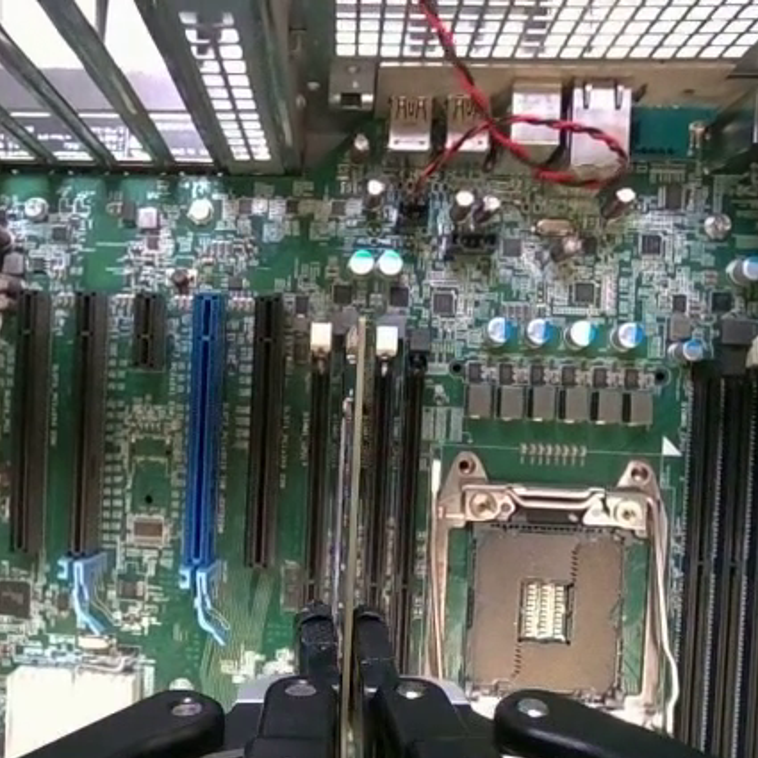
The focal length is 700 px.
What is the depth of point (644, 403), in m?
0.223
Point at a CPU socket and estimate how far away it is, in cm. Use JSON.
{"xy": [544, 591], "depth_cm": 23.1}
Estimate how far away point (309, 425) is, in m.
0.235
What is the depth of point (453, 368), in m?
0.233
